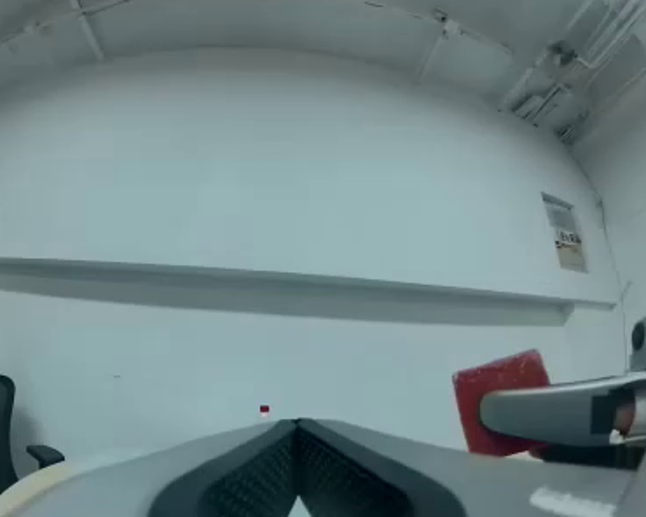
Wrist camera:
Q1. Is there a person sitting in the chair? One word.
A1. No

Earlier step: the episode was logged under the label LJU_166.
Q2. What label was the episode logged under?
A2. LJU_166

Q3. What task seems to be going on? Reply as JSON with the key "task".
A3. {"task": "handling a red block with a gripper"}

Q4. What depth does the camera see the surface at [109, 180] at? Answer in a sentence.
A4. The depth is 1.053 m.

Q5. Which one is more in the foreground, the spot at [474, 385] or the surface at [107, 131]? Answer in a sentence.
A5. The spot at [474, 385] is the nearer one.

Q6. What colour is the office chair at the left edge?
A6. Black

